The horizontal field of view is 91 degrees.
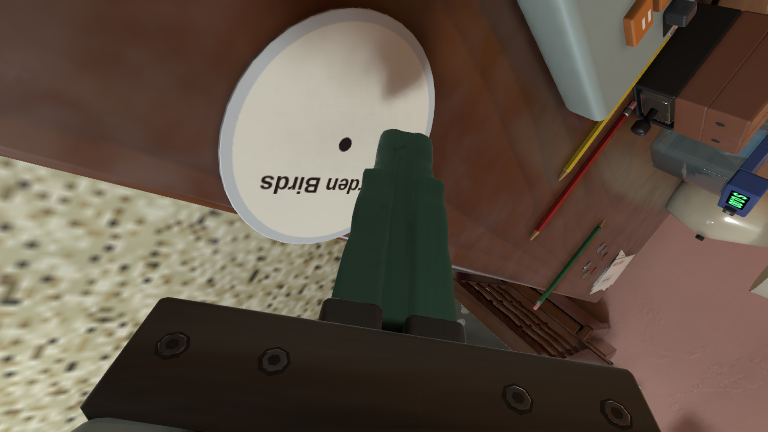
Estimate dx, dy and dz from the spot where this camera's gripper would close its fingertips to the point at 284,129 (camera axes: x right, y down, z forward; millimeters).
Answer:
(-51, -8, -3)

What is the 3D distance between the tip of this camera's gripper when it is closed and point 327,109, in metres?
0.039

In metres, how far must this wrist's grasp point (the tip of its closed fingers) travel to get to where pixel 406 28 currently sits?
0.057

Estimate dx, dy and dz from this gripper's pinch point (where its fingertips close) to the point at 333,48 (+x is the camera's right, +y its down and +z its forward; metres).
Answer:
(-0.029, -0.039, -0.010)

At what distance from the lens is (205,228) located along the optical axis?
1052mm

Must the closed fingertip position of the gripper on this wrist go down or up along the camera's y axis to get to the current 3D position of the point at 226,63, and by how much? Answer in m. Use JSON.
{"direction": "up", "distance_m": 0.025}

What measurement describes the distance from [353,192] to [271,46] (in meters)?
0.089

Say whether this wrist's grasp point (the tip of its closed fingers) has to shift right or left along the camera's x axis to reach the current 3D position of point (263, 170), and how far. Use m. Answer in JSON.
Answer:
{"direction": "left", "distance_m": 0.061}

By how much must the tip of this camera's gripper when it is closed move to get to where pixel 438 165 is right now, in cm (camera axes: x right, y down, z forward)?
(2.7, -0.4, 8.3)

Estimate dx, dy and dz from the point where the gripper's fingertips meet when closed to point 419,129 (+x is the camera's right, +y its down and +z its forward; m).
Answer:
(0.011, -0.020, 0.050)

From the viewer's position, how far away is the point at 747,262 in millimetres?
1237

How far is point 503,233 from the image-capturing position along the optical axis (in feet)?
1.245

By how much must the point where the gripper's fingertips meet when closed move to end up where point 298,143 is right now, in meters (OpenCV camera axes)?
(-0.047, -0.003, 0.005)

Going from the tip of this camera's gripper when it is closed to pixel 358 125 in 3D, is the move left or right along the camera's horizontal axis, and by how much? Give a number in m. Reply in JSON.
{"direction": "left", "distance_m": 0.021}

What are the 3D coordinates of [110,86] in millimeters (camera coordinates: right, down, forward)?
(-85, -40, 119)

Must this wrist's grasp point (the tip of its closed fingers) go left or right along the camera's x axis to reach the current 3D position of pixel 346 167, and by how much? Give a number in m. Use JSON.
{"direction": "left", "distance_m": 0.028}

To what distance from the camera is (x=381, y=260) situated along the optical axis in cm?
9.2

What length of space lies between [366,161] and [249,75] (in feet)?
0.254

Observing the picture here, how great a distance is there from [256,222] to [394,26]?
0.356ft

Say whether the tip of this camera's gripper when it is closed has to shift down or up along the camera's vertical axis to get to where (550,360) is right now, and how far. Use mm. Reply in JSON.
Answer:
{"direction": "down", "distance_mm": 53}
